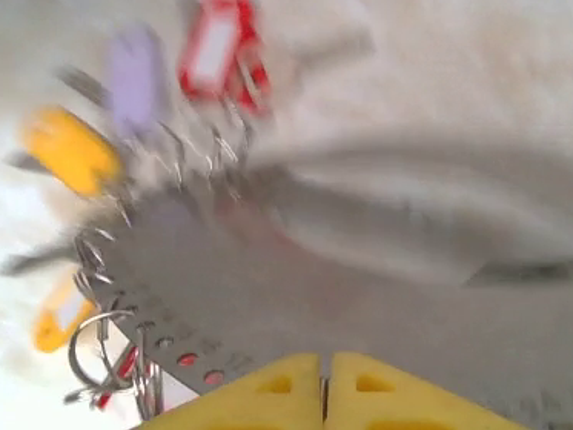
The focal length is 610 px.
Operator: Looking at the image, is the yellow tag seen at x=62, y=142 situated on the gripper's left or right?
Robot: left
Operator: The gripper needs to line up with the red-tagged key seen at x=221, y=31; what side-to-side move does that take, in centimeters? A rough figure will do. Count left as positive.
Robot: +4
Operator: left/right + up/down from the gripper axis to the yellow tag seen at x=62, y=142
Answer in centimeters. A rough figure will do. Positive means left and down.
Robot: +10, +3
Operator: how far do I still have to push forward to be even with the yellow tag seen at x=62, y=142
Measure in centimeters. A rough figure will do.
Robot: 15
